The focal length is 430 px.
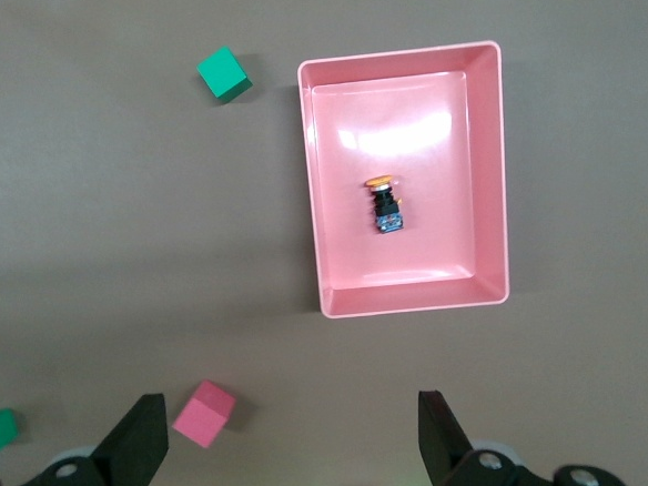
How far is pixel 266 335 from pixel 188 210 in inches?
8.89

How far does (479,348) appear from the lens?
0.662 m

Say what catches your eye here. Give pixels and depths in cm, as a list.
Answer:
- pink tray (487, 174): 56.6 cm

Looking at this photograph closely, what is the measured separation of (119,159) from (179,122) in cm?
10.6

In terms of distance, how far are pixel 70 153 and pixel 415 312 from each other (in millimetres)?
568

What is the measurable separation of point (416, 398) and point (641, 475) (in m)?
0.386

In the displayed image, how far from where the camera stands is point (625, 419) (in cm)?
67.4

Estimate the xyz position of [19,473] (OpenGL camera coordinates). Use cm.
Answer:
(-51.7, -39.1, -72.0)

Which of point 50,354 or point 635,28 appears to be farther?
point 50,354

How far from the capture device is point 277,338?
0.668 meters

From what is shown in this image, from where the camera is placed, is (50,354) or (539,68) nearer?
(539,68)

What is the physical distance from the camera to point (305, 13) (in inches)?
23.19

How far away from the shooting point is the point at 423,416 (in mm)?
142

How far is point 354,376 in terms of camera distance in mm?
675

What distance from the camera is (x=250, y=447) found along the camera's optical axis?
27.59 inches

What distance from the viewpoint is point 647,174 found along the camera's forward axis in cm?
61.1

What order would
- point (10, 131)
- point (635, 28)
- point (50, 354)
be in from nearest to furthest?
point (635, 28) → point (10, 131) → point (50, 354)

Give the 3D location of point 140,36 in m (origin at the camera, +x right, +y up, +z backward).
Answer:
(-0.259, 0.293, -0.599)
